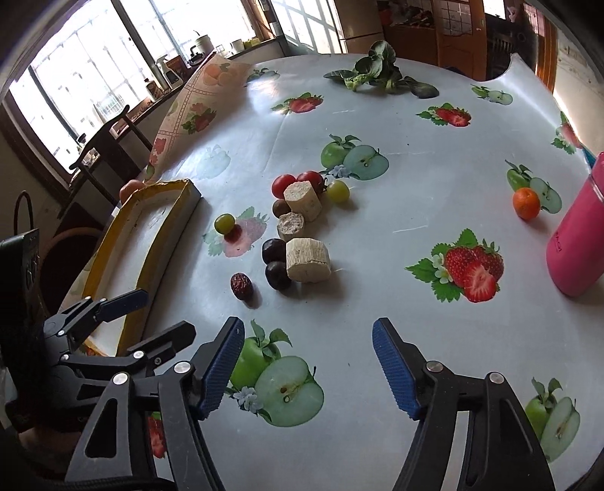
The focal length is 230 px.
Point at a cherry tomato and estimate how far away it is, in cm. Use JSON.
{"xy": [286, 179], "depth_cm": 26.3}
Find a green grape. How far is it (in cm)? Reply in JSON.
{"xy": [338, 191], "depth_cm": 24.2}
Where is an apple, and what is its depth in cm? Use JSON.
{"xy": [290, 394], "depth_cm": 16.1}
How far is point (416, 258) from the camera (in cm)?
19.2
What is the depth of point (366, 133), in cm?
28.7
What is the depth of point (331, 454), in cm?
12.5
